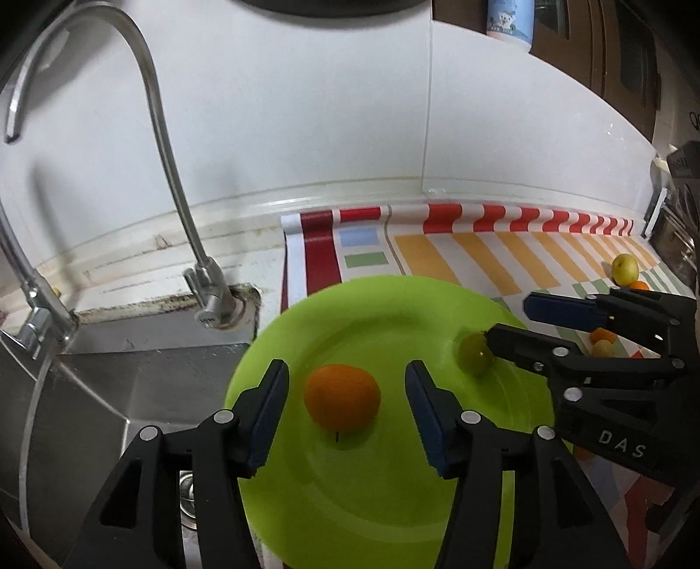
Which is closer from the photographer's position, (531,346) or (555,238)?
(531,346)

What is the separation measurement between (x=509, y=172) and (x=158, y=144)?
366 millimetres

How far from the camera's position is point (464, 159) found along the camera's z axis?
0.257 metres

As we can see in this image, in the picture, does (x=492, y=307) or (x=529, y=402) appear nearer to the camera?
(x=529, y=402)

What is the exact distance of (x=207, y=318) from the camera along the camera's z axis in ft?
0.634

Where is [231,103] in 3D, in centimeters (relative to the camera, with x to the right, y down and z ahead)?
(-10.6, -17.8, 18.2)

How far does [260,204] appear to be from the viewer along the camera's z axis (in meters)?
0.260

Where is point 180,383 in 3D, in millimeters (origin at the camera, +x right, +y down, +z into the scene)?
(-141, 72, 189)

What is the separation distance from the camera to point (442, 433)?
7.1 cm

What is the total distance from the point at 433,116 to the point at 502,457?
0.284m

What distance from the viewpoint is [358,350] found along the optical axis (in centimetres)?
18.3

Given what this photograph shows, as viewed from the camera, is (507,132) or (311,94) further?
(507,132)

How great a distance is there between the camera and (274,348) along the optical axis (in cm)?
17.0

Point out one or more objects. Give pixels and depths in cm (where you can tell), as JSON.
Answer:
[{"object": "lime-green plate", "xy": [394, 504], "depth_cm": 11.0}, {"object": "small green fruit", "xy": [475, 353], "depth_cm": 15.5}, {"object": "steel sink", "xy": [88, 394]}, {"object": "orange tangerine", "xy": [342, 404], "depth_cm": 12.2}]

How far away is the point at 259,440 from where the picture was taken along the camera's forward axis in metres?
0.075

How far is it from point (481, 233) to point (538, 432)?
28.9 centimetres

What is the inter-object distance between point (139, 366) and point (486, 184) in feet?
1.425

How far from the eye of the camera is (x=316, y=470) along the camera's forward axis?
12.4 cm
